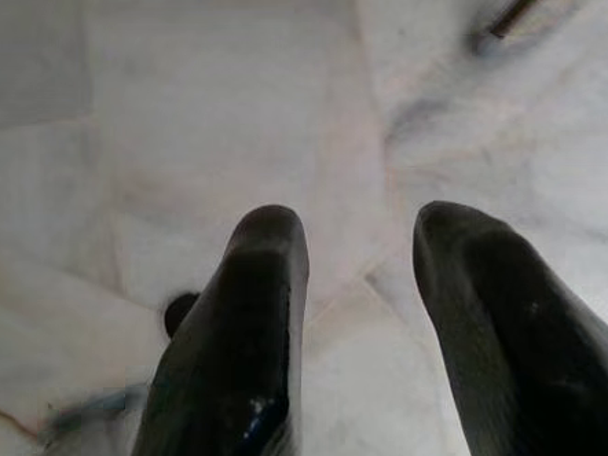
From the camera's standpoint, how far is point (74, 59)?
722mm

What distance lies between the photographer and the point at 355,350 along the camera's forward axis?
655 mm

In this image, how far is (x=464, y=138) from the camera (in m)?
0.648

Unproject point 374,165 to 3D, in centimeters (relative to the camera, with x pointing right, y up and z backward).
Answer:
(8.4, 7.4, -65.2)

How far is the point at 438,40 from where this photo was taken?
25.45 inches

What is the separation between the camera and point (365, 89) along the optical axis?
651mm

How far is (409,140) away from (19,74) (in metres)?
0.539

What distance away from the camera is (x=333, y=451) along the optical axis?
0.660m

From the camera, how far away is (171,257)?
0.662 metres

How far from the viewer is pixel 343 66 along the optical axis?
0.652m

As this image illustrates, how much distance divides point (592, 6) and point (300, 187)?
411mm

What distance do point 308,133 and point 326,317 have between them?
218 mm

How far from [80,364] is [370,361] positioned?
0.343 meters

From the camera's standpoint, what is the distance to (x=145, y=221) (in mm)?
663

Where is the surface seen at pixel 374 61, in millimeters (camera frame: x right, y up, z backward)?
(85, 200, -650)

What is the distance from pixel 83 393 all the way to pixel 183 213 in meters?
0.243

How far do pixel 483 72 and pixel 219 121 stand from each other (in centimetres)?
32.1

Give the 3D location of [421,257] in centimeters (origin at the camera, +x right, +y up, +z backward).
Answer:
(2.2, -0.5, -10.4)
